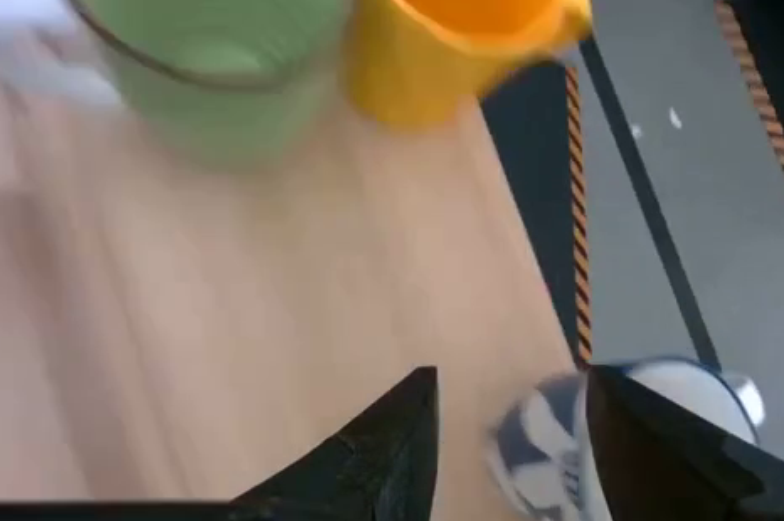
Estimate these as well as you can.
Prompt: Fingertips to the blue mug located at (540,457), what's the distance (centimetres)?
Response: Estimated at 10.9 centimetres.

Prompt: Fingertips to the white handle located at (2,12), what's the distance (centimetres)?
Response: Estimated at 19.0 centimetres.

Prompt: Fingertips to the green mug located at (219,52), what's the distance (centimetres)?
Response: Estimated at 13.7 centimetres.

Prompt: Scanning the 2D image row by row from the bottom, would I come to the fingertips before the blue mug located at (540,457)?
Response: No.

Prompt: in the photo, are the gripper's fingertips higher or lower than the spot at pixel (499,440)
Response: The gripper's fingertips are higher in the photo.

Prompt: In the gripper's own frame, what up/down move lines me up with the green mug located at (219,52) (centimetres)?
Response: Move 6.6 centimetres up.

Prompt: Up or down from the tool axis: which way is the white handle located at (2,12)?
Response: The gripper should go up.

